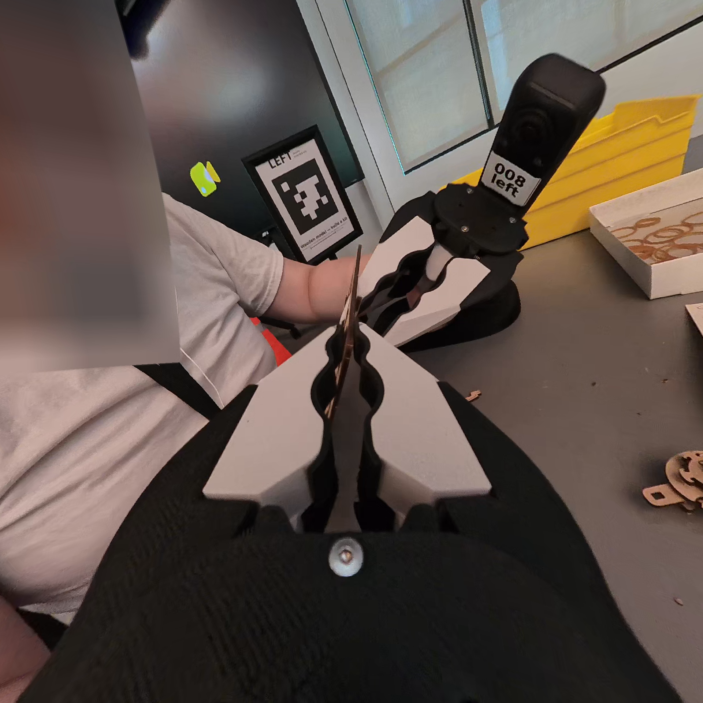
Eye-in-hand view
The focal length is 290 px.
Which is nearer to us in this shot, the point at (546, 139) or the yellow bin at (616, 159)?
The point at (546, 139)
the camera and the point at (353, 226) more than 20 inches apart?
Yes
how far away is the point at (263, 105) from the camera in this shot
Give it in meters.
1.267 meters
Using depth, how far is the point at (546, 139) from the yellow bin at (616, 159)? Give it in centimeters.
27.8 centimeters
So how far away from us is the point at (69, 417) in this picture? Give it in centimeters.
23.0 centimeters
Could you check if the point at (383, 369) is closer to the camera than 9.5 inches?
Yes
